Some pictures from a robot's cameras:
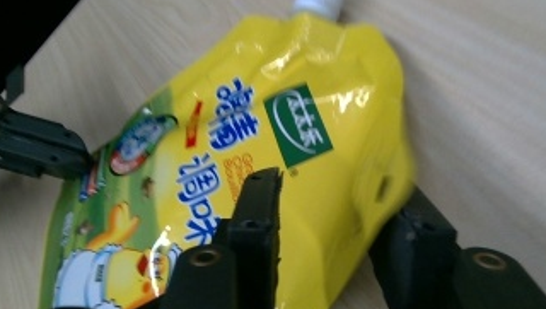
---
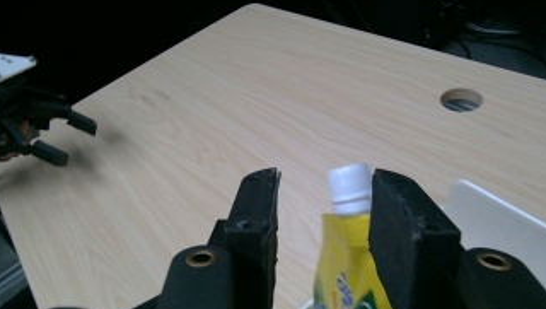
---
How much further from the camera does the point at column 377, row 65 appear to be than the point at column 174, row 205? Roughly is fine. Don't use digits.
Four inches

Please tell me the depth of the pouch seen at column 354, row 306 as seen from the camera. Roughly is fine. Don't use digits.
Five inches

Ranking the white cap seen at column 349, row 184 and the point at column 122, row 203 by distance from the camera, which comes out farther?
The point at column 122, row 203

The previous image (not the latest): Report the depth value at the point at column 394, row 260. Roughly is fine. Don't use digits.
Three inches

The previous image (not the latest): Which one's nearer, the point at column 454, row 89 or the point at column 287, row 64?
The point at column 454, row 89

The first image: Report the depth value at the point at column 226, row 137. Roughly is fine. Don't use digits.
Six inches

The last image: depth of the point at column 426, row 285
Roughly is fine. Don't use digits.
Three inches

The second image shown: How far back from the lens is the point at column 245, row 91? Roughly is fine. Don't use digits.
Twenty-three inches

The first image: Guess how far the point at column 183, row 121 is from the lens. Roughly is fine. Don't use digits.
Seven inches

